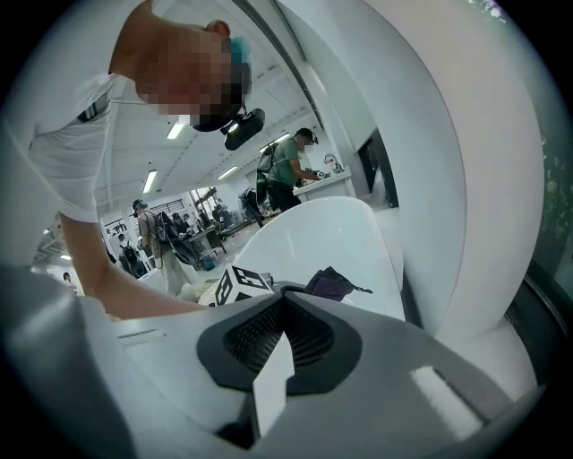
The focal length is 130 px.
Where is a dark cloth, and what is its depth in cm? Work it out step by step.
Location: (281, 196)
Edges: (269, 200), (292, 189)
Apparent size = sqrt((292 - 269)**2 + (200 - 189)**2) = 25 px
Physical size ~ 31.2 cm
Distance from the camera = focal length * physical size / apparent size = 130 * 31.2 / 25 = 162.2 cm
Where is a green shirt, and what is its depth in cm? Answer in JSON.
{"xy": [285, 153], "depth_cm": 140.5}
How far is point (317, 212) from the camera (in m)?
0.851
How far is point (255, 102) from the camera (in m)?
2.238
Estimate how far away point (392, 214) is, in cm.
79.2
